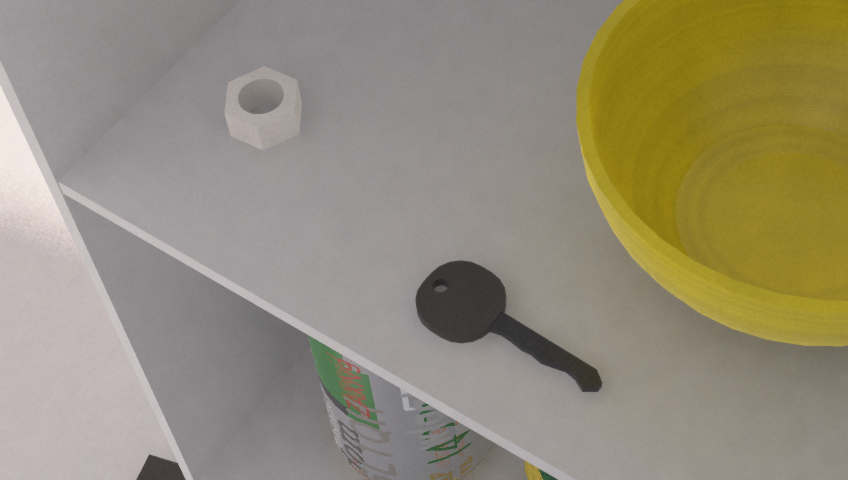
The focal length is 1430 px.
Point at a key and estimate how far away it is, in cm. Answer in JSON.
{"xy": [484, 314], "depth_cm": 35.4}
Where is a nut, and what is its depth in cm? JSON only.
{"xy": [257, 94], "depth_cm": 40.0}
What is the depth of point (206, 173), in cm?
39.0
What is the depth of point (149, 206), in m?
0.385
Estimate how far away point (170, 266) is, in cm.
46.1
